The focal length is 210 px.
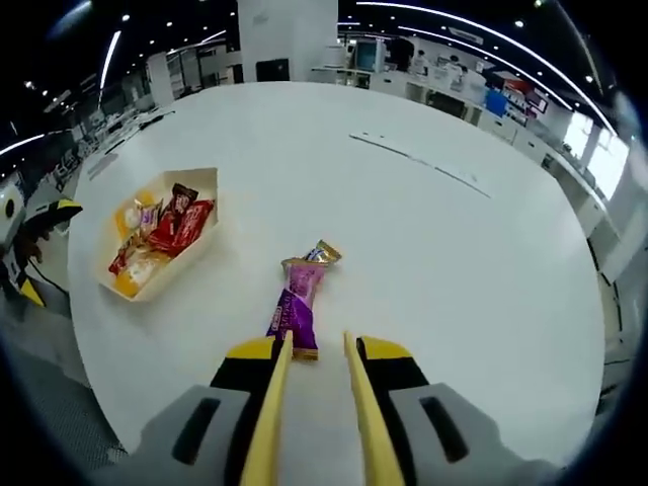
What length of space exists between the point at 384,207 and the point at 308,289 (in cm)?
14.6

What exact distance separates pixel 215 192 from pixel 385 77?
7.424 ft

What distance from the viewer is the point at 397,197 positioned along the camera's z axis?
0.261m

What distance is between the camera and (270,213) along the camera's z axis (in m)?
0.240

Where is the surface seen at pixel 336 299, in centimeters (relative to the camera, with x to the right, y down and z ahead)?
(1.3, 4.5, 17.6)

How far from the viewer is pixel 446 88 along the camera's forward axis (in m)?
1.383

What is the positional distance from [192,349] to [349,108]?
2.126 feet

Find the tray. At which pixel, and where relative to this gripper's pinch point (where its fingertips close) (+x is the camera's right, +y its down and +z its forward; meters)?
[201,178], offset (-0.177, -0.149, 0.128)

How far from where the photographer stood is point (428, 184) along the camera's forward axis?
286 millimetres

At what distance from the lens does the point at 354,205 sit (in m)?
0.250

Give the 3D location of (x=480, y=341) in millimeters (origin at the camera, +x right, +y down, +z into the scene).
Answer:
(148, 89, 142)

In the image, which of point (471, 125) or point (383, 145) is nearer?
point (383, 145)

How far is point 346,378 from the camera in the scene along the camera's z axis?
0.441ft

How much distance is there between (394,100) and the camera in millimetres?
659

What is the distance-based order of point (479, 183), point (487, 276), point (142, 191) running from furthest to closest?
point (479, 183), point (142, 191), point (487, 276)

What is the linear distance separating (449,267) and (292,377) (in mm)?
181

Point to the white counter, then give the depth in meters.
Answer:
(457,263), 0.197 meters

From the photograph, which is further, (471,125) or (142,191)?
(471,125)

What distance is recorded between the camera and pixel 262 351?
3.31 inches

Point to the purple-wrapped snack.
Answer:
[297, 309]
